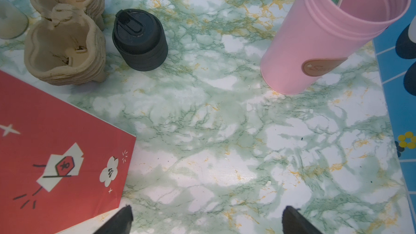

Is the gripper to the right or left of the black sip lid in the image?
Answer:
right
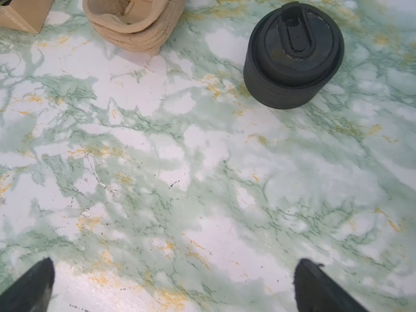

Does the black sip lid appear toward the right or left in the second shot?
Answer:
right
